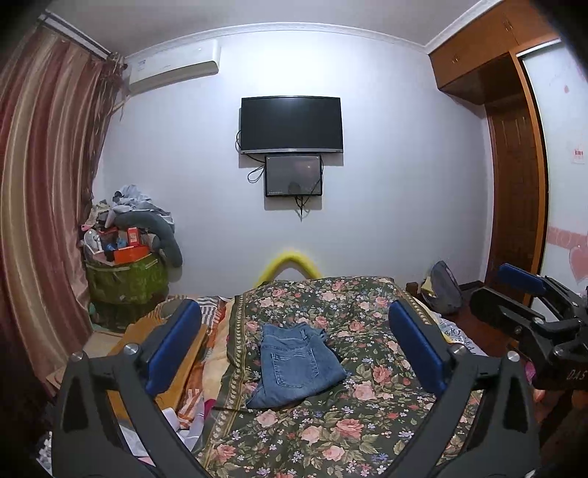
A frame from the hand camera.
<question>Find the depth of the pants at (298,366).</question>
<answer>roughly 0.52 m</answer>
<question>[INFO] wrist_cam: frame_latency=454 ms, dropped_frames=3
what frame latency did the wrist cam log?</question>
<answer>454 ms</answer>
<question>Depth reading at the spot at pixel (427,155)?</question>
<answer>roughly 1.62 m</answer>
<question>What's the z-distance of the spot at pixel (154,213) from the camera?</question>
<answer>roughly 1.40 m</answer>
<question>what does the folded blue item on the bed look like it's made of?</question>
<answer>Denim</answer>
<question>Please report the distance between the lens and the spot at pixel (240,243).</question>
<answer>roughly 1.65 m</answer>
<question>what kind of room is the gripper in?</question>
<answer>It looks like a bedroom in a home.</answer>
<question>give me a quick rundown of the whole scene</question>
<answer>A gripper with black fingers and blue pads faces a bed with a dark floral cover and a folded blue garment on it. Two dark screens and an air conditioner are mounted on the pale wall behind. There's a striped curtain and a heaped pile of stuff on the left, with brown wooden cabinets and a door on the right.</answer>
